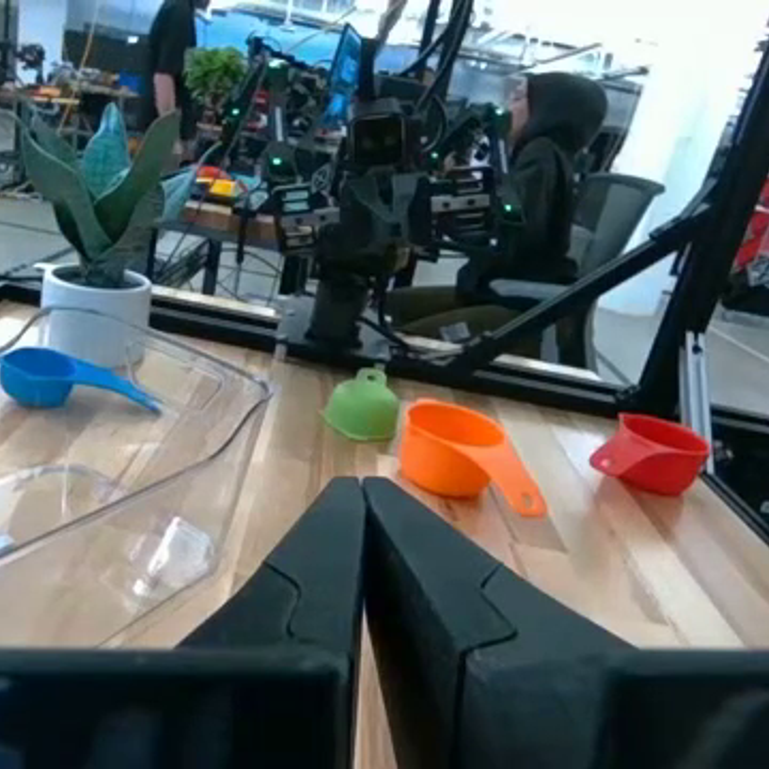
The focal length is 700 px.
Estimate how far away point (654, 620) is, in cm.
42.7
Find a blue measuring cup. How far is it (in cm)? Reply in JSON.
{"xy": [39, 372], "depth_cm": 55.8}
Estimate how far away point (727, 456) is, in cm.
77.7
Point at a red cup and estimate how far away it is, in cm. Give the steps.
Position in the image: (652, 456)
Opposite edges: (613, 437), (698, 472)
Size in the image = √((698 - 613)² + (472 - 437)²) = 92 px
Actual size ≈ 8.1 cm
Depth = focal length · actual size / size in the image = 700 · 8.1 / 92 = 61.6 cm
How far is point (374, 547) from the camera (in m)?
0.09
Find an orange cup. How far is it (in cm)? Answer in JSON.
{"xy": [458, 456], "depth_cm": 51.3}
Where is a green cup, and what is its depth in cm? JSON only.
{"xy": [364, 404], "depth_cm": 60.6}
